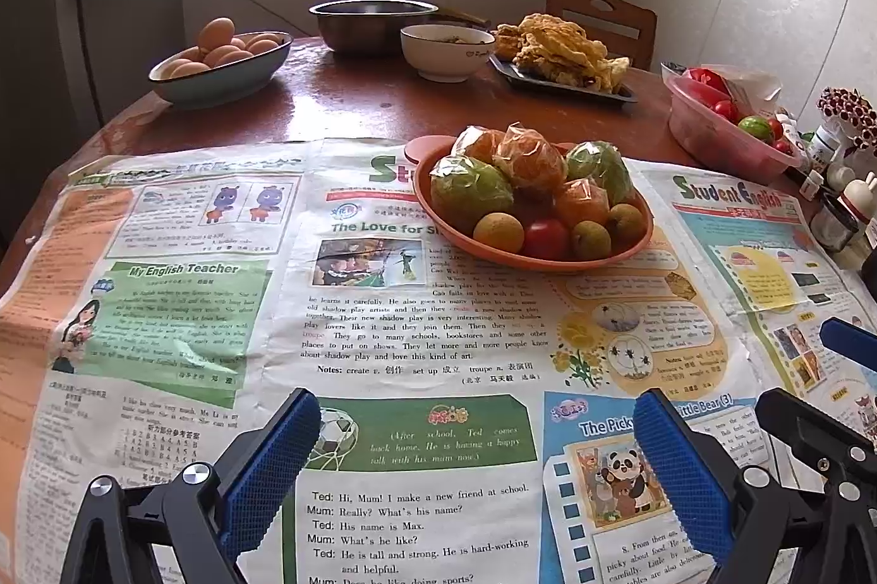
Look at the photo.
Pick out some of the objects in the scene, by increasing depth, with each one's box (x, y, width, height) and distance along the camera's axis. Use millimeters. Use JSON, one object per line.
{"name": "plastic-wrapped fruit", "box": [430, 156, 84, 79], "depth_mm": 207}
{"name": "red tomato", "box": [521, 218, 48, 42], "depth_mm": 209}
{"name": "plastic-wrapped fruit", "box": [493, 124, 74, 74], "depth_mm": 209}
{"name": "plastic-wrapped fruit", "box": [553, 179, 56, 49], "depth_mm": 218}
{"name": "plastic-wrapped fruit", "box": [451, 126, 53, 38], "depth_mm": 232}
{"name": "plastic-wrapped fruit", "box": [567, 141, 65, 64], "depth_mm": 236}
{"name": "orange fruit bowl", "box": [406, 136, 248, 139], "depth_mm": 245}
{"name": "white ceramic bowl", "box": [148, 32, 145, 77], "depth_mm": 304}
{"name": "brown egg", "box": [197, 18, 38, 34], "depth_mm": 313}
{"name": "pink plastic basket", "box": [665, 74, 134, 110], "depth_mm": 360}
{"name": "white ceramic bowl", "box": [401, 24, 94, 59], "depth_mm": 368}
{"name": "red tomato", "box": [713, 100, 27, 24], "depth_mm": 417}

